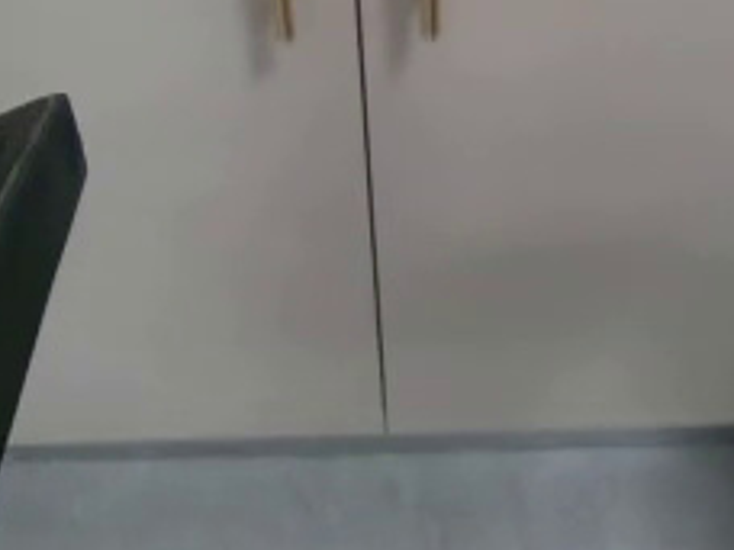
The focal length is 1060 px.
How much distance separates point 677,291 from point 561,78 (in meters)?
0.23

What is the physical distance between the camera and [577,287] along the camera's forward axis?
77.8 cm

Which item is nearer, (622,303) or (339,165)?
(339,165)

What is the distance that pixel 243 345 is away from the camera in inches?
32.52

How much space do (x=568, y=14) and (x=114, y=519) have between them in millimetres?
650

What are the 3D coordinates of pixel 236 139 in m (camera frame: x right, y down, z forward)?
(-0.084, -0.087, 0.663)

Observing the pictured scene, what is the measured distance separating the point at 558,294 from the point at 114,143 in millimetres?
340

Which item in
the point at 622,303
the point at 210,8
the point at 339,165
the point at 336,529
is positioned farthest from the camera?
the point at 336,529

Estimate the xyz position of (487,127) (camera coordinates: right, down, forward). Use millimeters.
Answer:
(75, -94, 654)

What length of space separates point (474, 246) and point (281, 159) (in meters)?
0.16

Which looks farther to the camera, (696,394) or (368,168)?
(696,394)

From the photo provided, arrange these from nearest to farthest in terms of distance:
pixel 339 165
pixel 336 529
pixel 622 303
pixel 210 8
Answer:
pixel 210 8 < pixel 339 165 < pixel 622 303 < pixel 336 529

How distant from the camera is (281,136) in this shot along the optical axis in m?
0.66

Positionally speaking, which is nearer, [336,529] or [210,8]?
[210,8]

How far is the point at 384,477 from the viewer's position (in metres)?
1.00

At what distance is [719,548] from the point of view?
0.96 meters

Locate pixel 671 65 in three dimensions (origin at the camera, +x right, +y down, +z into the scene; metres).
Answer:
(0.182, -0.126, 0.615)

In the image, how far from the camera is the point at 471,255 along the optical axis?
0.75m

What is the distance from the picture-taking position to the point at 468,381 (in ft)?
2.85

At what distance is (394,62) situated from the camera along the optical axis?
615 mm

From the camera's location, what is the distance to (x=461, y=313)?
2.627 ft

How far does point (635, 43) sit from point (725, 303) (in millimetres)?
272

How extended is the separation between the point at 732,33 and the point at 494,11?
0.14 metres
